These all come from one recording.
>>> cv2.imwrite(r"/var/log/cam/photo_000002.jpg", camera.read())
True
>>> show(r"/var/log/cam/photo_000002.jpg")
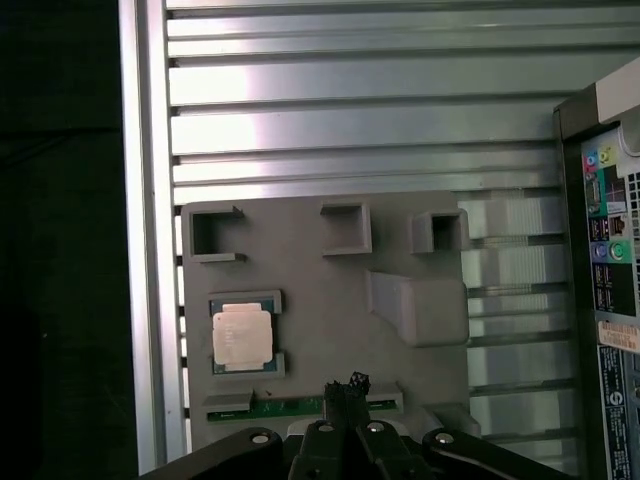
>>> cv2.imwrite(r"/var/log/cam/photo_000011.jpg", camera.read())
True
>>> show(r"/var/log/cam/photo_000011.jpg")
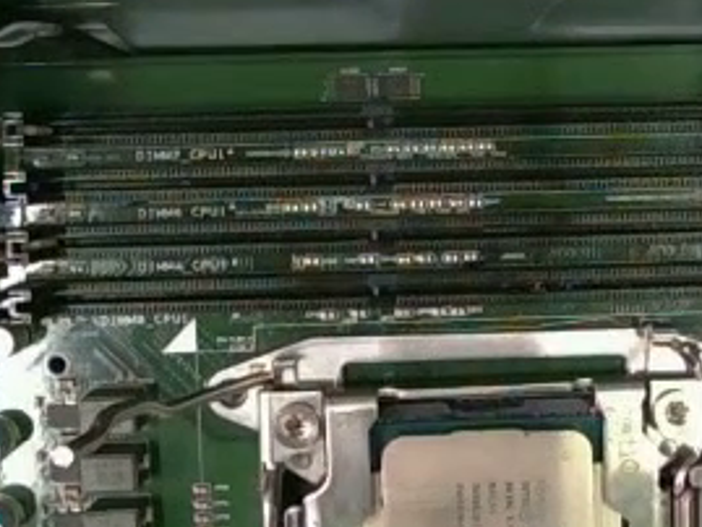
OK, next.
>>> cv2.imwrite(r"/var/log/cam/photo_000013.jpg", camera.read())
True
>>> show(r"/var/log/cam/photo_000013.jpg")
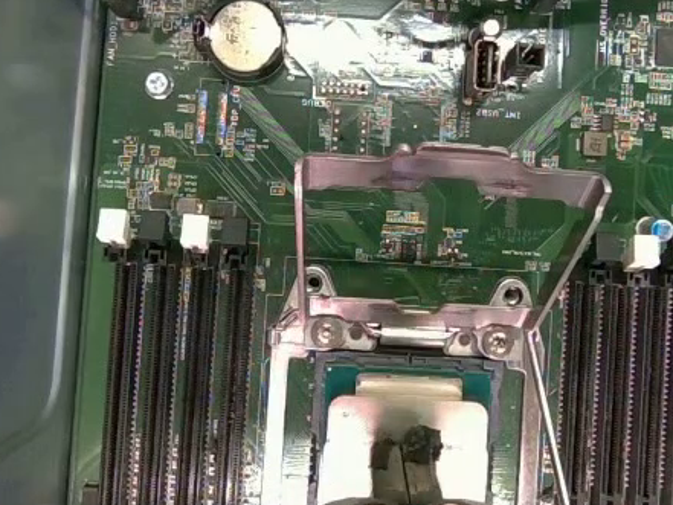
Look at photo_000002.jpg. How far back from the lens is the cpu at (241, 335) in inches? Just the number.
11.5
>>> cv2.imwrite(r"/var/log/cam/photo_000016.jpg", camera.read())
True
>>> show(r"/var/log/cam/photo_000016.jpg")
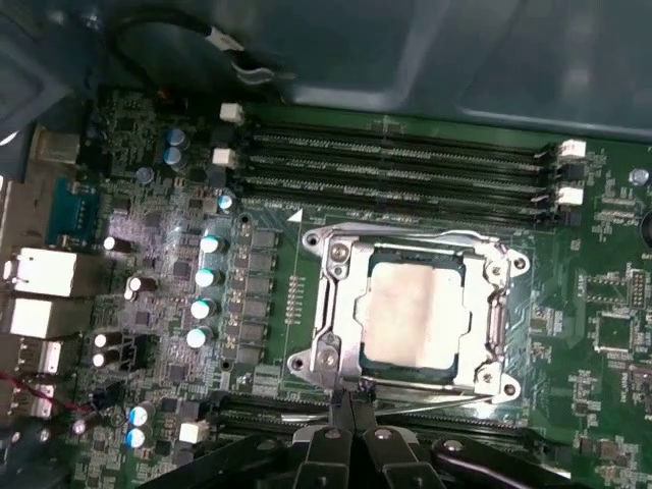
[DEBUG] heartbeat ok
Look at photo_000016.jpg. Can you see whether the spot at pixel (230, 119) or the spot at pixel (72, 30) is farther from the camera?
spot at pixel (230, 119)
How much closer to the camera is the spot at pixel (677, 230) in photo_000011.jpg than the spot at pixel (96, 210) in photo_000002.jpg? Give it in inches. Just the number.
36.9
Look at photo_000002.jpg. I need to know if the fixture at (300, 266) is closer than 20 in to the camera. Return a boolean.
True
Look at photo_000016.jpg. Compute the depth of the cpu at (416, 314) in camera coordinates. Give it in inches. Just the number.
6.9
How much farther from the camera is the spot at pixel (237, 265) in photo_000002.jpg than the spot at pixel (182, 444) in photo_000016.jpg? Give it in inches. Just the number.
5.5
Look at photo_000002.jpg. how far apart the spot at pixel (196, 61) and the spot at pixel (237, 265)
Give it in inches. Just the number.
6.7
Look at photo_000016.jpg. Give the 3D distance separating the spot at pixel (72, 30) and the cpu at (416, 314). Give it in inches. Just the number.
6.6
